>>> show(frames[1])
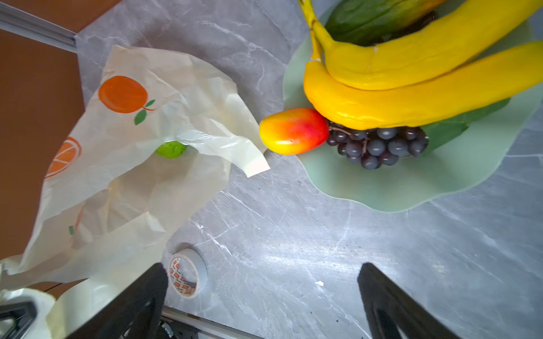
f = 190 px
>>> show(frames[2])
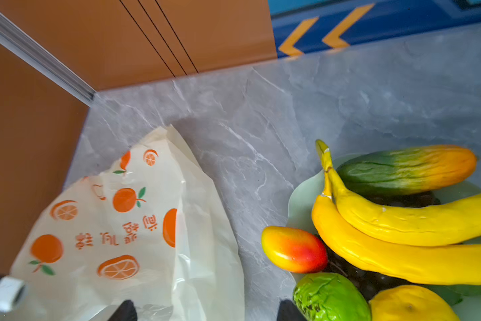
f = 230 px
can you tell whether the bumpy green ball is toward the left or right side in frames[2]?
right

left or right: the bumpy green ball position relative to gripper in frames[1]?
left

